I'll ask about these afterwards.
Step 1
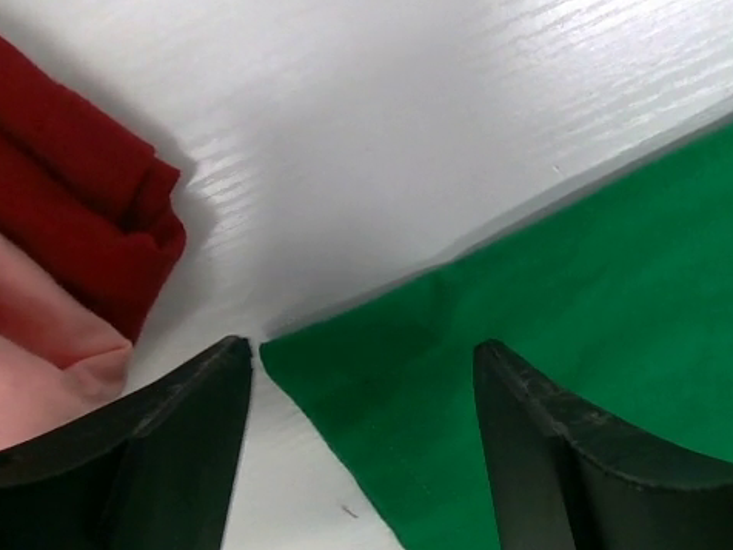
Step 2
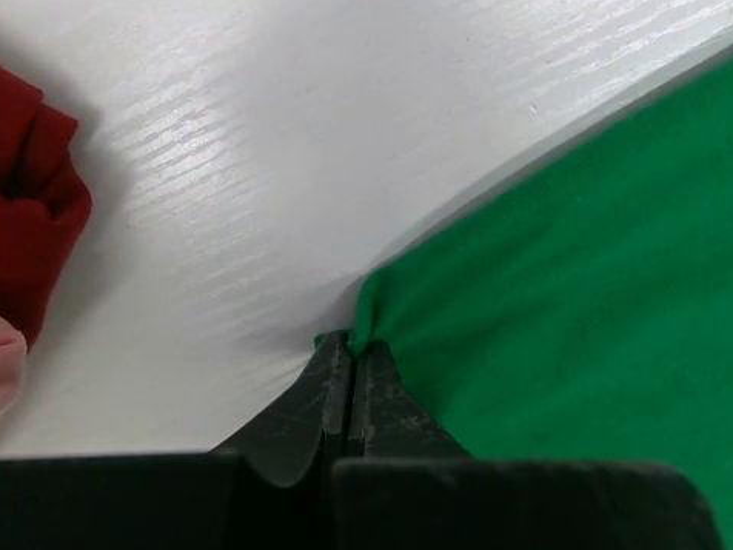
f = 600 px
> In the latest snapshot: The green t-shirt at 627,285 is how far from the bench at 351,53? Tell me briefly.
0.09 m or so.
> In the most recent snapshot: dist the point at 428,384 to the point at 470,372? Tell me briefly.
Estimated: 0.01 m.
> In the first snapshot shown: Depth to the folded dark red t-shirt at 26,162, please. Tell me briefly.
0.14 m.
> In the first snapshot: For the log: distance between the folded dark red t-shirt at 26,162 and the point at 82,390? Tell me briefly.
Around 0.05 m, point to point.
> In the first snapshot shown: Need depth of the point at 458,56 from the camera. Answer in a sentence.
The depth is 0.15 m.
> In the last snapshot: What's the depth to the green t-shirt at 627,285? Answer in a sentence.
I'd say 0.15 m.
